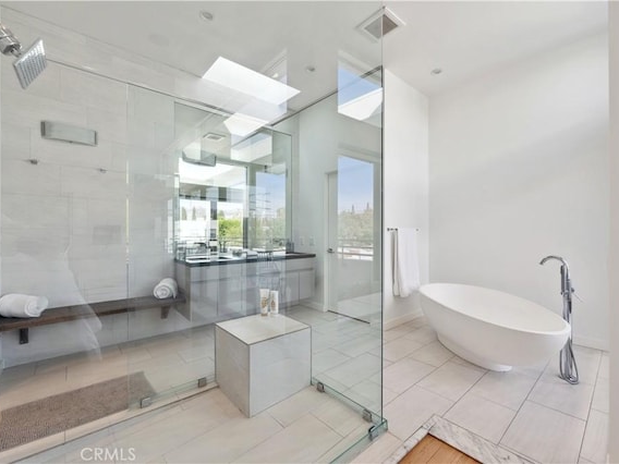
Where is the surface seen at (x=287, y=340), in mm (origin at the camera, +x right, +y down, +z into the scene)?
(-168, 802, 2067)

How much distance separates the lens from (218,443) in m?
1.60

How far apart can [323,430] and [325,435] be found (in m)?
0.04

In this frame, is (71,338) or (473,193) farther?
(473,193)

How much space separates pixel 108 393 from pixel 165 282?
3.38ft

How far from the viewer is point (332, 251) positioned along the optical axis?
2.92 m

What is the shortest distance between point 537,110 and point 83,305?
501cm

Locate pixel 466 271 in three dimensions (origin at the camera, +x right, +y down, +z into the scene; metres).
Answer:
(2.00, 0.51, 3.57)

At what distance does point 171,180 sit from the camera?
107 inches

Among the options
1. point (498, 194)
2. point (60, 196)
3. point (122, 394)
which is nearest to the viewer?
point (122, 394)

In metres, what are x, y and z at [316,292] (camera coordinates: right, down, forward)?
(0.07, 0.65, 3.01)

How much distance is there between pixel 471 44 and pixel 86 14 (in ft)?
11.6

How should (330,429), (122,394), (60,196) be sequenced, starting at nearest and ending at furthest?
1. (330,429)
2. (122,394)
3. (60,196)

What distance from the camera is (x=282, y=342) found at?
6.69ft

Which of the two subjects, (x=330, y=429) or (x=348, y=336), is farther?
(x=348, y=336)

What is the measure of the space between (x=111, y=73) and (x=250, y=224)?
1.92 m

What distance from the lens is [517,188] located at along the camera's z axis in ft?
10.5

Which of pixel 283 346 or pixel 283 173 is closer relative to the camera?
pixel 283 346

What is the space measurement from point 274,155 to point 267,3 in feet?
4.06

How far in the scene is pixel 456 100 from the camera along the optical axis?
371 cm

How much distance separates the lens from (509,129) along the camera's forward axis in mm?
3247

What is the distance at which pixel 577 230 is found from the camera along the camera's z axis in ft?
9.28

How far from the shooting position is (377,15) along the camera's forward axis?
2236mm
